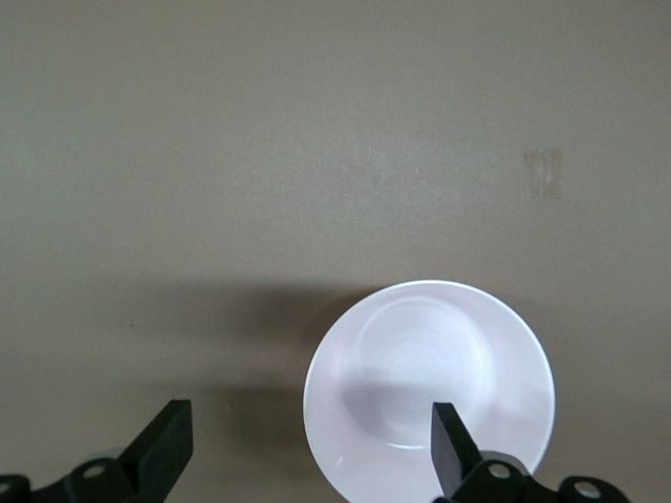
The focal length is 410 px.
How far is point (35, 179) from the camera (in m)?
0.230
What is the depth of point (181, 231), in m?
0.232
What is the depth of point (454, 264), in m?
0.234
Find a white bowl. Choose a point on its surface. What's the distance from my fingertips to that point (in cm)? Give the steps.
Where the fingertips would meet: pixel (313, 409), depth ≈ 16.4 cm
White bowl: pixel (423, 343), depth ≈ 23.4 cm
Ahead = object depth - fingertip depth = 23.4 - 16.4 = 7.0 cm
Right of the fingertips ≈ 5.9 cm
Down from the fingertips ≈ -1.2 cm
Distance = sqrt(ahead^2 + right^2 + down^2) = sqrt(7.0^2 + 5.9^2 + (-1.2)^2) = 9.2 cm
